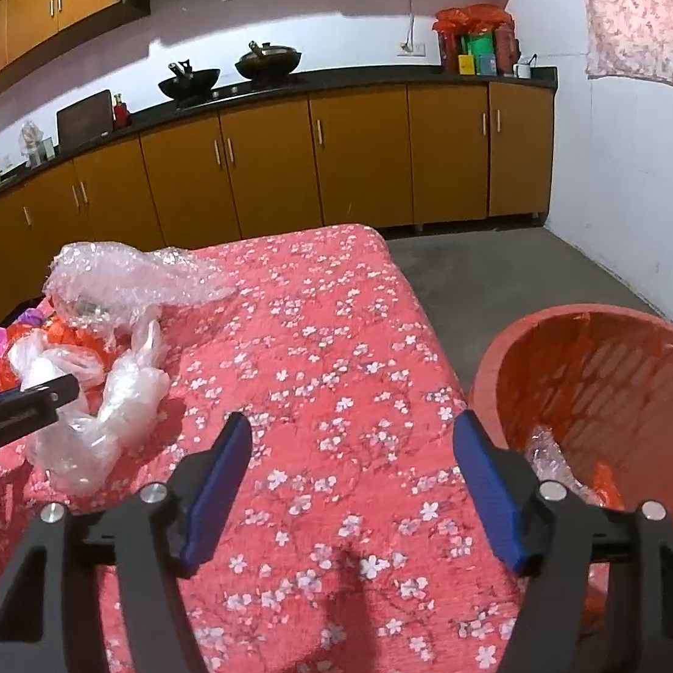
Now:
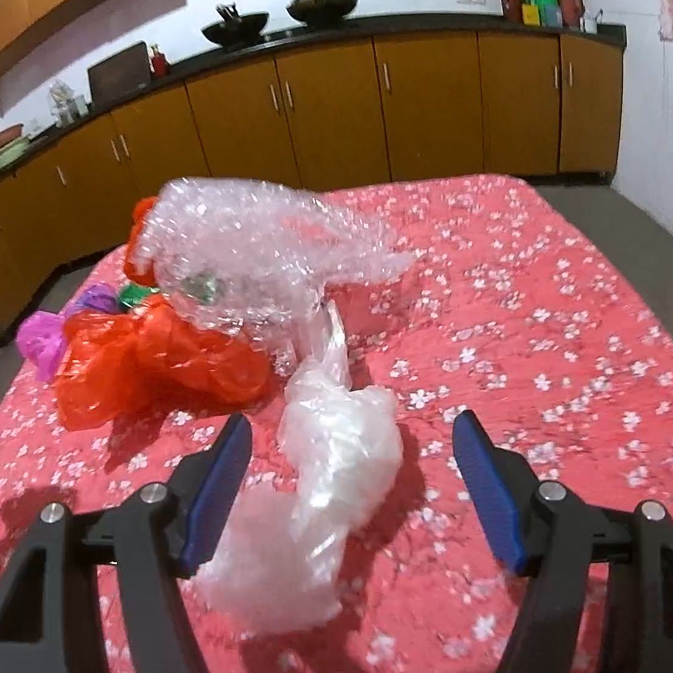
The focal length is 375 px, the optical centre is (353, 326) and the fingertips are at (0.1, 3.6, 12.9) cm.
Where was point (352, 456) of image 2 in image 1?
[122, 396]
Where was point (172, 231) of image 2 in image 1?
[66, 272]
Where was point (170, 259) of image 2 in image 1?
[62, 290]
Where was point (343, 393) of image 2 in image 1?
[134, 367]
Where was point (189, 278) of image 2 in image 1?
[74, 302]
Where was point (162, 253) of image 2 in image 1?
[57, 286]
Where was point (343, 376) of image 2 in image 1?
[145, 362]
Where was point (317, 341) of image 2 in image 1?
[136, 343]
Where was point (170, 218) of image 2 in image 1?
[67, 264]
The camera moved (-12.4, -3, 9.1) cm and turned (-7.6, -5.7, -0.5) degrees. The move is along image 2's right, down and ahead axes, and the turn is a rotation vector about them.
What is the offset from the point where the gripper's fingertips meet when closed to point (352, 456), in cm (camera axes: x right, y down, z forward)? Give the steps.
Match in image 1: (122, 396)
Lens distortion: too large to triangulate
Estimated depth ~ 12.4 cm
Right of the camera ~ 0.0 cm
Down from the camera ~ 4.5 cm
From the fingertips = (right, down, depth) - fingertips = (0.0, 4.5, 12.4) - (0.1, 3.6, 12.9) = (-0.1, 0.9, -0.5) cm
If I closed now, would that point be between the fingertips? yes
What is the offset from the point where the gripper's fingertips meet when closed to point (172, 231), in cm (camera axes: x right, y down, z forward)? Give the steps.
Match in image 1: (66, 272)
Lens distortion: too large to triangulate
Estimated depth ~ 15.7 cm
Right of the camera ~ -8.5 cm
Down from the camera ~ -4.5 cm
From the fingertips = (right, down, depth) - fingertips = (-8.5, -4.5, 15.7) - (0.1, 3.6, 12.9) = (-8.6, -8.1, 2.8) cm
If I closed now, would that point be between the fingertips? no
